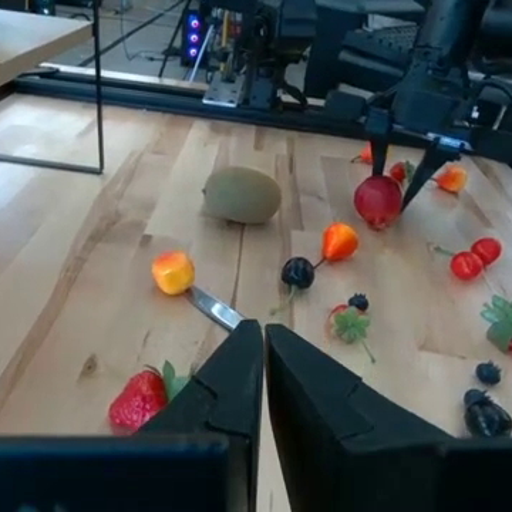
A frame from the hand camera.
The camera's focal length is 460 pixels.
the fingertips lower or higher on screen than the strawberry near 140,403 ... Higher.
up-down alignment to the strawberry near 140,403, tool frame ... Down: 95 mm.
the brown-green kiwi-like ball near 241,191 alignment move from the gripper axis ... Right: 6 mm, down: 28 mm.
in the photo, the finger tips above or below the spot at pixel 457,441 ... Above.
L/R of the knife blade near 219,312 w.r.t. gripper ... Left.
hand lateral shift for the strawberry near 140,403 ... Left: 53 mm.
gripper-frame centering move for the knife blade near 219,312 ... Left: 12 mm, down: 91 mm.
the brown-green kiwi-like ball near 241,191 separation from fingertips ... 318 mm.
